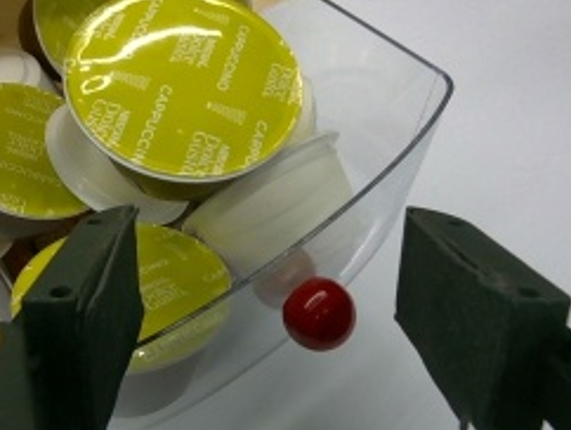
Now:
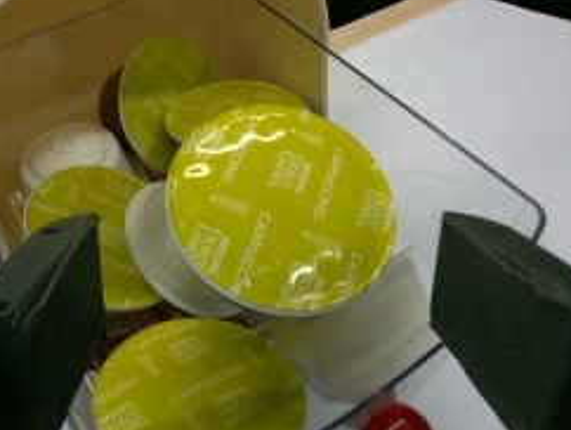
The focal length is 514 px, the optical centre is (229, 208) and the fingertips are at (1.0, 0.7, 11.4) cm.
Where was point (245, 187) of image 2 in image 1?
[145, 63]
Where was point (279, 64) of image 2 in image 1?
out of view
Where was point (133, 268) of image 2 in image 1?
[55, 178]
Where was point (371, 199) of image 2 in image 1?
[277, 72]
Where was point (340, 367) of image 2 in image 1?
[260, 247]
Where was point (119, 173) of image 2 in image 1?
[39, 92]
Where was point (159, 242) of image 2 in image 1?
[79, 152]
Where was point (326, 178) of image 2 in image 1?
[231, 53]
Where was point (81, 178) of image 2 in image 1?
out of view
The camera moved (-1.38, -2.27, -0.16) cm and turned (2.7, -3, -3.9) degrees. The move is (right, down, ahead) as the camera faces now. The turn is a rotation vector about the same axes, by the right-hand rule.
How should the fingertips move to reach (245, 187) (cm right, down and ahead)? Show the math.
Match in image 1: (145, 63)
Lens distortion: small
Without the rotation = (145, 63) rotated by (-2.7, 3, 3.9) degrees = (182, 85)
Disparity in y = 85 - 187 = -102 px
Pixels from centre = 85 - 208 = -123 px
Depth = (focal length * move down - pixels from centre * move ahead) / disparity = (514 * (-2.27) - (-123) * (-0.16)) / (-102) = (-1166.78 - 19.68) / (-102) = -1186.46 / (-102) = 11.6 cm
Right of the camera = (x - centre x) * depth / focal length = (245 - 229) * 11.6 / 514 = 0.4 cm
Down from the camera = (y - centre y) * depth / focal length = (187 - 208) * 11.6 / 514 = -0.5 cm
Offset = (right, down, depth) - fingertips = (0.4, -0.5, 11.6) - (1.0, 0.7, 11.4) = (-0.6, -1.2, 0.2) cm
Between the fingers? maybe
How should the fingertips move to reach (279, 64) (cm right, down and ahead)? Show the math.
Match in image 1: out of view, so can't triangulate
Estimated depth: about 19.6 cm
Right of the camera = (x - centre x) * depth / focal length = (279 - 229) * 19.6 / 514 = 1.9 cm
Down from the camera = (y - centre y) * depth / focal length = (64 - 208) * 19.6 / 514 = -5.5 cm
Offset = (right, down, depth) - fingertips = (1.9, -5.5, 19.6) - (1.0, 0.7, 11.4) = (0.9, -6.2, 8.2) cm
Between the fingers? no
